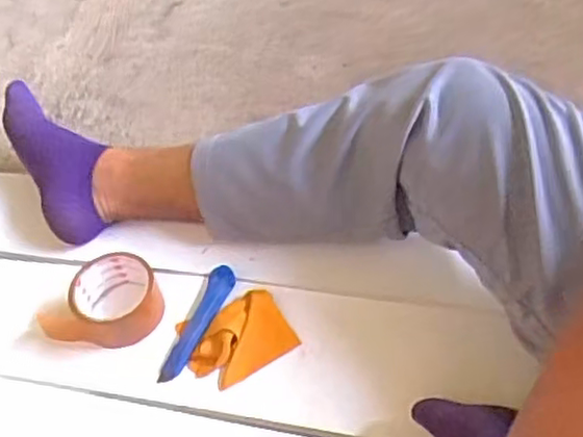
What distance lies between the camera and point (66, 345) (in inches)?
28.76

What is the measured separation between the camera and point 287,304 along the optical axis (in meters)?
0.72

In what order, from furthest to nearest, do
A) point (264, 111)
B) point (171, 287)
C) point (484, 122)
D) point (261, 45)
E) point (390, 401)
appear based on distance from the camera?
point (261, 45)
point (264, 111)
point (171, 287)
point (390, 401)
point (484, 122)

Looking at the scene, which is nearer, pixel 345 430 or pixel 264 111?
pixel 345 430

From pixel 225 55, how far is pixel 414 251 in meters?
0.50

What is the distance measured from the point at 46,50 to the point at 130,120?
10.45 inches

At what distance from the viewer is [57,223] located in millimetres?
818

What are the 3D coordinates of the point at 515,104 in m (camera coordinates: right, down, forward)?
(0.194, -0.099, 0.605)

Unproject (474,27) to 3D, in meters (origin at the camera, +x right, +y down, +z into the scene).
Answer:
(0.277, -0.290, 1.058)

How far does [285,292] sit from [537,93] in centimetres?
31.5

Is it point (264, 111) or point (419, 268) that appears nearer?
point (419, 268)

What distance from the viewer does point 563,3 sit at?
1042mm

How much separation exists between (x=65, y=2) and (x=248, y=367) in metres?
0.82

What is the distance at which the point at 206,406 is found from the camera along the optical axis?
663 millimetres

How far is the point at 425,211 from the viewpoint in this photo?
0.65 m

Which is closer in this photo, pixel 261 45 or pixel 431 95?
pixel 431 95

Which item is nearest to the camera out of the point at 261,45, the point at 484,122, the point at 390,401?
the point at 484,122

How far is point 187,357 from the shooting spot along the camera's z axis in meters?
0.70

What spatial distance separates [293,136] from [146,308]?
0.24 m

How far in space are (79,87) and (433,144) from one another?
0.63m

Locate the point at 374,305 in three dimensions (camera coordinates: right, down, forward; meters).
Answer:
(0.084, 0.089, 0.711)

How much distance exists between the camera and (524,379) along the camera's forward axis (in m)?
0.66

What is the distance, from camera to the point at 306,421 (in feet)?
2.19
